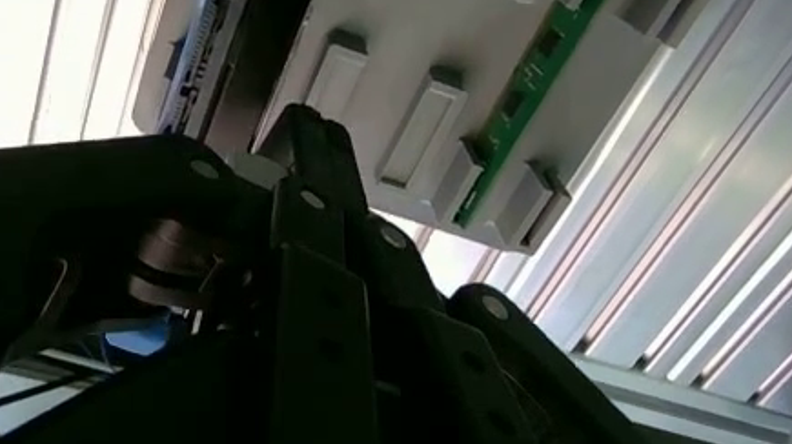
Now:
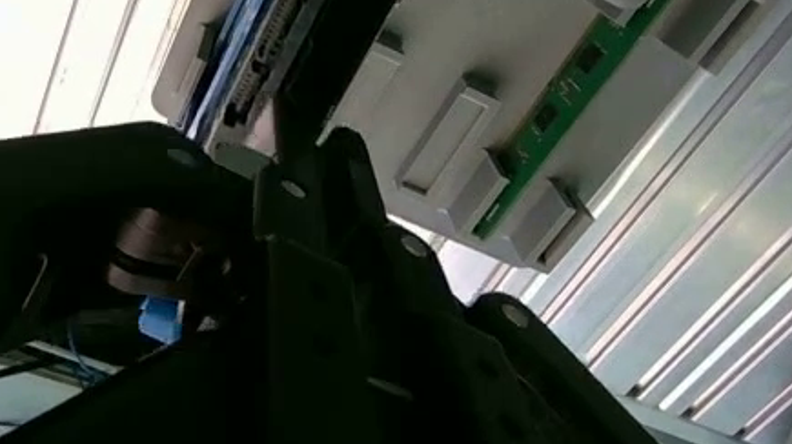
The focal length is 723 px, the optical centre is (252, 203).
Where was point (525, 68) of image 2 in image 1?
[487, 57]
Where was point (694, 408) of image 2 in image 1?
[704, 376]
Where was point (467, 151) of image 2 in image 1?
[441, 143]
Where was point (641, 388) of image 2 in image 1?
[648, 359]
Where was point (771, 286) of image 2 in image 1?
[765, 250]
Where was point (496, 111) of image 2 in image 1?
[464, 102]
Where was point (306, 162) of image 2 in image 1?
moved
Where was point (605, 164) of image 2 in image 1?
[581, 143]
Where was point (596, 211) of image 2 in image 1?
[576, 191]
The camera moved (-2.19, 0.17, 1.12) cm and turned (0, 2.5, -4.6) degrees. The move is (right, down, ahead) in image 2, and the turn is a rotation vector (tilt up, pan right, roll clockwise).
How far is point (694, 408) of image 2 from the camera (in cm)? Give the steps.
Match in image 1: (704, 376)
Lens distortion: small
Corrected for the turn = (704, 376) rotated by (0, -2.5, 4.6) degrees = (647, 405)
Shift in x = 647 − 694 = -47 px
Pixels from centre = 647 − 252 = 395 px
Depth = (focal length × move right − pixels from centre × move ahead) / shift = (723 × (-2.19) − 395 × 1.12) / (-47) = (-1583.37 − 442.4) / (-47) = -2025.77 / (-47) = 43.1 cm
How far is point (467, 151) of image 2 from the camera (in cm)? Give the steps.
Match in image 1: (441, 143)
Lens distortion: small
Corrected for the turn = (441, 143) rotated by (0, -2.5, 4.6) degrees = (412, 158)
Shift in x = 412 − 467 = -55 px
Pixels from centre = 412 − 252 = 160 px
Depth = (focal length × move right − pixels from centre × move ahead) / shift = (723 × (-2.19) − 160 × 1.12) / (-55) = (-1583.37 − 179.2) / (-55) = -1762.57 / (-55) = 32.0 cm
